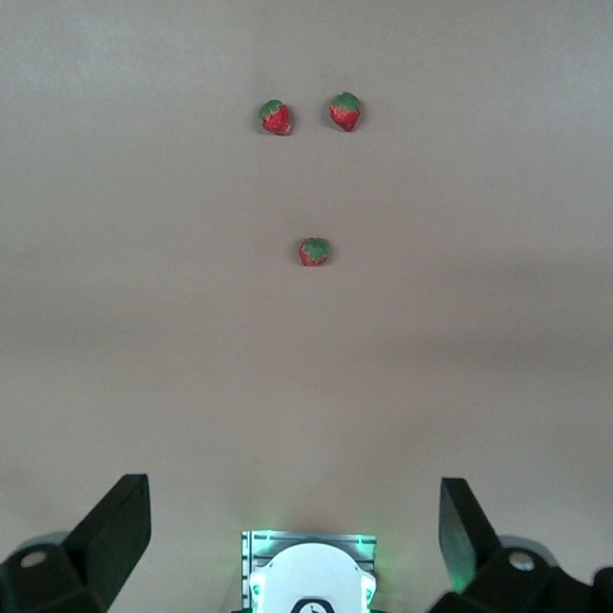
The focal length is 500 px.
Can you tell me the distance from the gripper's fingers to the strawberry near column 345, row 109? Use a full sentence.
Answer: The straight-line distance between the gripper tips and the strawberry near column 345, row 109 is 42.5 cm.
